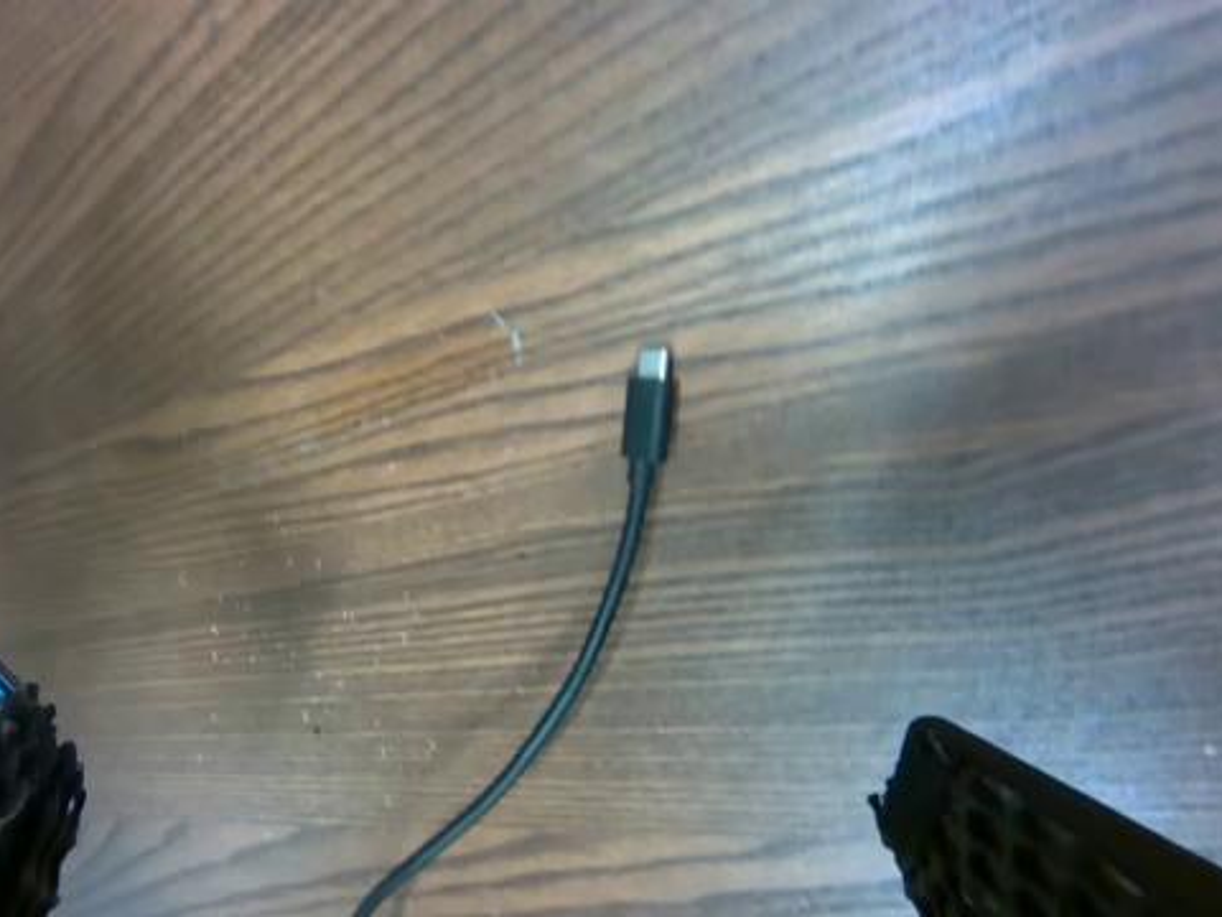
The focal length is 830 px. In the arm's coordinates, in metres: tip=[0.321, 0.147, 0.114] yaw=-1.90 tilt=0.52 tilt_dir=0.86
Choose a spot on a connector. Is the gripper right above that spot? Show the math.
Connector: at (647, 411)
Going straight down, the gripper lands at: (738, 495)
Error right in the image ≈ -0.020 m
Error up in the image ≈ 0.019 m
Image right, in the arm's axes = (cos(yaw), sin(yaw)) = (cos(-1.90), sin(-1.90)) = (-0.323, -0.946)
Image up, in the arm's axes = (-sin(yaw), cos(yaw)) = (0.946, -0.323)
Move = error right × image right + error up × image up = -0.020 × (-0.323, -0.946) + 0.019 × (0.946, -0.323) = (0.024, 0.013) m
Target = tip + move = (0.321, 0.147) + (0.024, 0.013) = (0.345, 0.160) m
Distance to move = √(0.024² + 0.013²) = 0.027 m
Lined up (within 0.02 m)? 0.027 ≥ 0.02, so no
